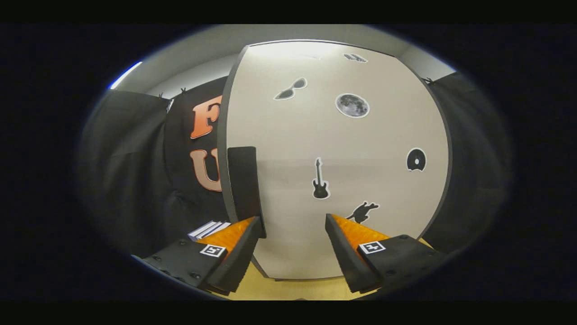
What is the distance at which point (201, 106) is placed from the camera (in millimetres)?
722

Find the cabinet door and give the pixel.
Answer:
[351, 149]

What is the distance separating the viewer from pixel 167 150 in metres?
0.770

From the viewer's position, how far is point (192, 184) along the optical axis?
2.473ft

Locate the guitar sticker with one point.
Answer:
(320, 180)

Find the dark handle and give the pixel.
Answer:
[242,180]

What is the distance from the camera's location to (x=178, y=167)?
763 mm

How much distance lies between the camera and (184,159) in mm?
755

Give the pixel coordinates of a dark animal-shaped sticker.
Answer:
(362,211)

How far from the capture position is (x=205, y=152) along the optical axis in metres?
0.721

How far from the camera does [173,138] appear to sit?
2.502ft
